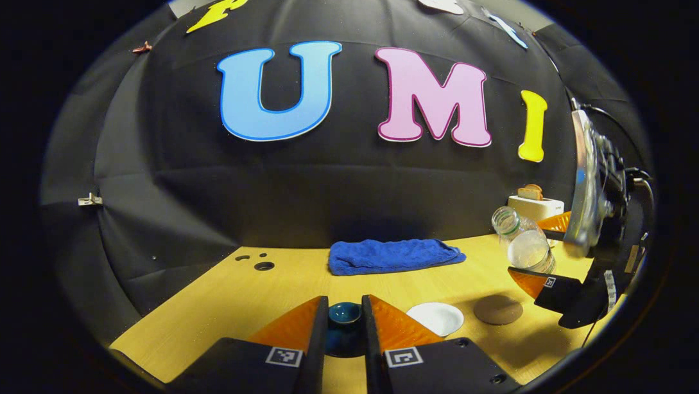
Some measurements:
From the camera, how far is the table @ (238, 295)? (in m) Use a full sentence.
From where the picture was taken, the table @ (238, 295) is about 0.314 metres away.
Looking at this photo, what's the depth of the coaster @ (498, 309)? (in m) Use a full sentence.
In this image, the depth of the coaster @ (498, 309) is roughly 0.224 metres.
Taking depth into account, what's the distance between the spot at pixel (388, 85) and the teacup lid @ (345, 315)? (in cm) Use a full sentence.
Measured point to point, the spot at pixel (388, 85) and the teacup lid @ (345, 315) are 53.0 centimetres apart.
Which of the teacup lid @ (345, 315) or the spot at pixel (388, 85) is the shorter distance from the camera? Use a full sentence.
Depth-wise, of the teacup lid @ (345, 315) and the spot at pixel (388, 85), the nearer is the teacup lid @ (345, 315).
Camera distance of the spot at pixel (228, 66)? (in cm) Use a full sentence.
Measured from the camera, the spot at pixel (228, 66) is 36.8 centimetres away.
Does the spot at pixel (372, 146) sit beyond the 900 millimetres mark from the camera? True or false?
false
